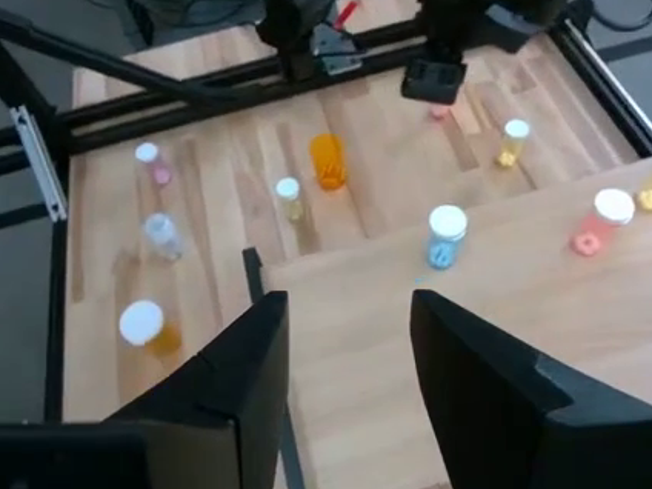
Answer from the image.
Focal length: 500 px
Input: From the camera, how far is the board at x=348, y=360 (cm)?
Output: 38.8 centimeters
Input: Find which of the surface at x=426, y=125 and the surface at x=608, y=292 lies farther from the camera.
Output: the surface at x=426, y=125
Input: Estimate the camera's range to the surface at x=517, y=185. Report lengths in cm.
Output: 61.5 centimeters
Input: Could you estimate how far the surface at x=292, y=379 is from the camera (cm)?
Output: 38.5 centimeters
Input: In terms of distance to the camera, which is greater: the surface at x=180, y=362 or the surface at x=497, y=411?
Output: the surface at x=180, y=362
